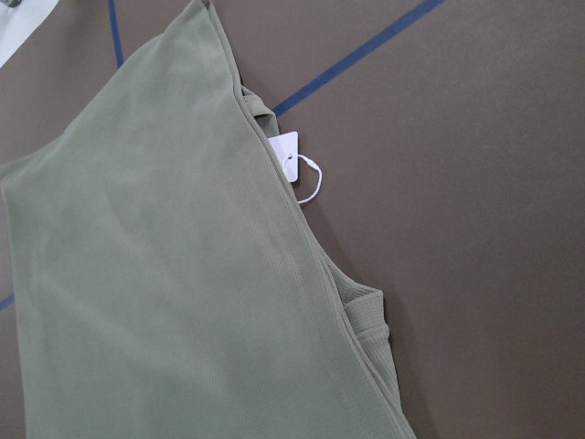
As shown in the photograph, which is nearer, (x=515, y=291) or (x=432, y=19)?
(x=515, y=291)

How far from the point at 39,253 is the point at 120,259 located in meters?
0.138

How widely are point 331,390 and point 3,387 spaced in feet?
1.203

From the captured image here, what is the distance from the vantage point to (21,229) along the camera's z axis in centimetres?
48.5

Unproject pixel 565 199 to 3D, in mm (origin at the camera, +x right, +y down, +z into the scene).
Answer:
(139, -9, 215)

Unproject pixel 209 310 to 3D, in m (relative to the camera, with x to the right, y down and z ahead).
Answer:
(-0.062, 0.068, 0.310)

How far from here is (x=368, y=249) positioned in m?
0.263

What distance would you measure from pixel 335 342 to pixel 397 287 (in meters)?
0.048

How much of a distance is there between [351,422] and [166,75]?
1.156ft

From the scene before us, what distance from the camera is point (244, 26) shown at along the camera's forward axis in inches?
14.94

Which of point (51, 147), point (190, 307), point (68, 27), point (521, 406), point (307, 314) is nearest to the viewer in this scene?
point (521, 406)

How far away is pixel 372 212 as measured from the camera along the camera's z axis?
268 millimetres

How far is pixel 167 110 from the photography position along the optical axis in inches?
15.92

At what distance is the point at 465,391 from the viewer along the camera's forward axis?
21.5 cm

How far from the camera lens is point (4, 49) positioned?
3.082 ft

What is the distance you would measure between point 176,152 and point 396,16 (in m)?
0.213

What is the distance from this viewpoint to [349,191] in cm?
28.1

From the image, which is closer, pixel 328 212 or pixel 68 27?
pixel 328 212

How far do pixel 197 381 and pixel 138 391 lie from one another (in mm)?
61

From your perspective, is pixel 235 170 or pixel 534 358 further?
pixel 235 170

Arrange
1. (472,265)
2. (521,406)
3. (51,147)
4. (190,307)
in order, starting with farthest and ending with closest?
(51,147), (190,307), (472,265), (521,406)

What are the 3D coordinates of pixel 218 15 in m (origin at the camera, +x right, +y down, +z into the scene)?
(-0.071, -0.194, 0.404)

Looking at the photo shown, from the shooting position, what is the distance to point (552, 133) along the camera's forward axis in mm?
226
